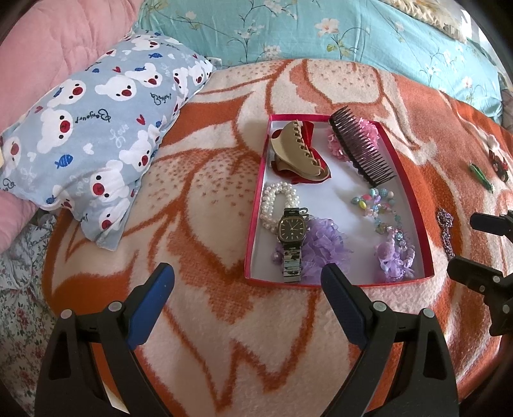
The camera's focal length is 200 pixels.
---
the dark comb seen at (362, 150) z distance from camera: 25 centimeters.
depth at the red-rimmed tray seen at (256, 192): 23 centimeters.
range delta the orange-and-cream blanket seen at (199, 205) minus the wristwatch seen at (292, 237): 8 centimeters.
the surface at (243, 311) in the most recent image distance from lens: 17 centimeters.
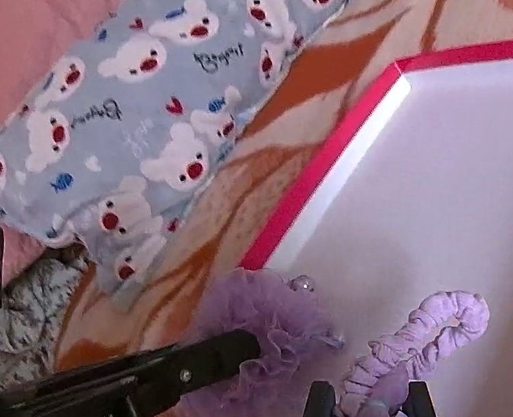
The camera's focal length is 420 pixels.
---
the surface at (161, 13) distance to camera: 45 centimeters.
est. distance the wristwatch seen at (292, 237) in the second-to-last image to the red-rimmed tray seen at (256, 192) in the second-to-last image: 7 centimeters.
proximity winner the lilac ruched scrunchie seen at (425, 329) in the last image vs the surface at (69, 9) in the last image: The lilac ruched scrunchie seen at (425, 329) in the last image.
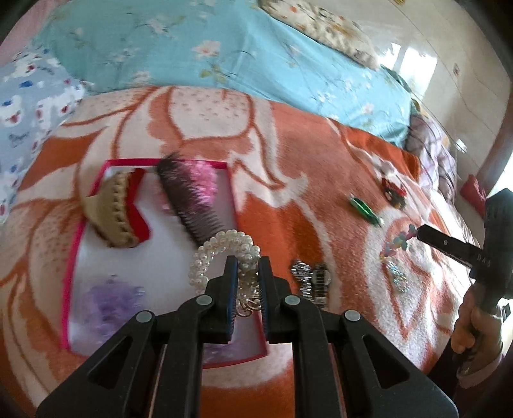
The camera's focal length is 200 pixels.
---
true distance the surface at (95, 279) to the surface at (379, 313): 37 centimeters.
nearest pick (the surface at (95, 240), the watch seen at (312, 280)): The surface at (95, 240).
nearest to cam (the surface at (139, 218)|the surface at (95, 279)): The surface at (95, 279).
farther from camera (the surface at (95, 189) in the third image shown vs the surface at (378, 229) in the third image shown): The surface at (378, 229) in the third image shown.
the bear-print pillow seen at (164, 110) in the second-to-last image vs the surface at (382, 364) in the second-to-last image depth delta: 32 centimeters.
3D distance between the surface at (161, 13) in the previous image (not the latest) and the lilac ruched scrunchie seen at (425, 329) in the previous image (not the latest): 46 centimeters.
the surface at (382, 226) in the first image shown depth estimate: 20 centimeters.
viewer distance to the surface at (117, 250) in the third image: 20 centimeters.
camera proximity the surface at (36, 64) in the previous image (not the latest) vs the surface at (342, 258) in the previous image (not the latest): The surface at (342, 258) in the previous image (not the latest).
